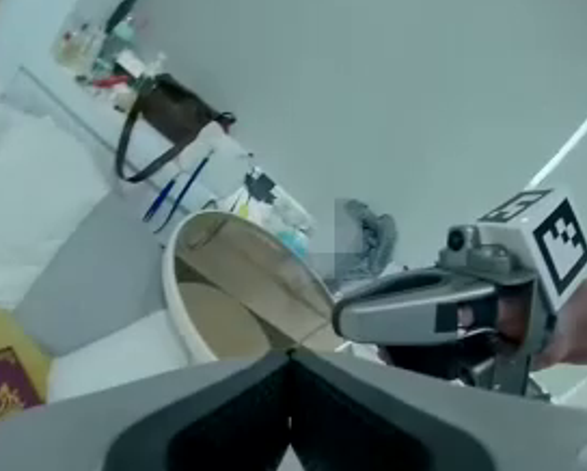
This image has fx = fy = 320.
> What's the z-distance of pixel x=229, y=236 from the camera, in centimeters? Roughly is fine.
112 cm.
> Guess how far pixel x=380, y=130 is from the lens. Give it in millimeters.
1152 mm.
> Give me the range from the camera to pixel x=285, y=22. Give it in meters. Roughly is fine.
1.00 m.
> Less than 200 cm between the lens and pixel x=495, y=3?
Yes.
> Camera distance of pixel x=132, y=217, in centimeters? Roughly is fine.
66 cm.
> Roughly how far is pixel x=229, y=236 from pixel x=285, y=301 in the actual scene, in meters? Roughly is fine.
0.30 m.
